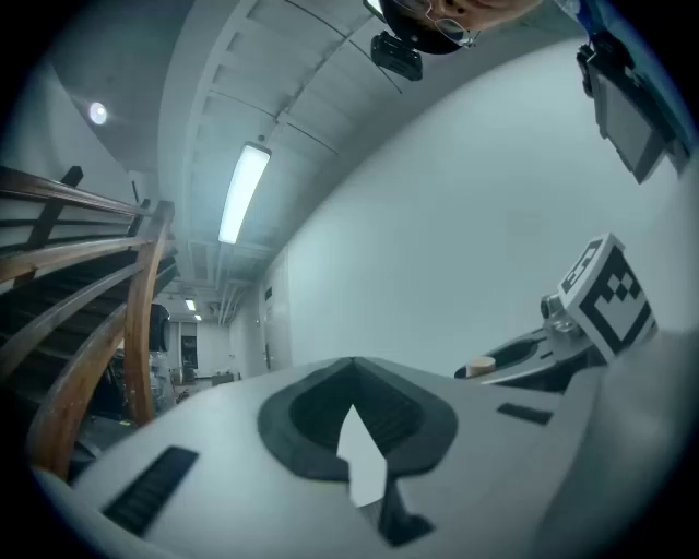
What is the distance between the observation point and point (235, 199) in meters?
0.99

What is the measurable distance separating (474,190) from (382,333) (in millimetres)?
660

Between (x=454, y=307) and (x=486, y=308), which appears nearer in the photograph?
(x=486, y=308)

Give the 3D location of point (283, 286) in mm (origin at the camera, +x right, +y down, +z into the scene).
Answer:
(-627, 81, 1474)

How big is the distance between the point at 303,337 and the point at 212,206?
1508 millimetres

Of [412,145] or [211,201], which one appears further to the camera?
[211,201]

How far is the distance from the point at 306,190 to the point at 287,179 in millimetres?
202

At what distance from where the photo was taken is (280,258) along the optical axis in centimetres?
161.8

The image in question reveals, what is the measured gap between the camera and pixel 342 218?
0.96 metres

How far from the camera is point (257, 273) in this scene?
2.28m

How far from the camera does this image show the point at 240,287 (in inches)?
98.71

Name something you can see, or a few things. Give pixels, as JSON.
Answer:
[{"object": "bottle cap", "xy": [481, 368]}]

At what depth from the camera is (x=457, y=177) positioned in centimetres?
50.7

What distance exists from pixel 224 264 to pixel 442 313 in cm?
261.6

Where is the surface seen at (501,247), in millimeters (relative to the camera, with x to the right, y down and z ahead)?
(465, -95, 396)

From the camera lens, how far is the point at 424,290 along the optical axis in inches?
22.52

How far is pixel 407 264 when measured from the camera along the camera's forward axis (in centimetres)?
63.2

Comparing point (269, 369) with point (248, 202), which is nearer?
point (248, 202)
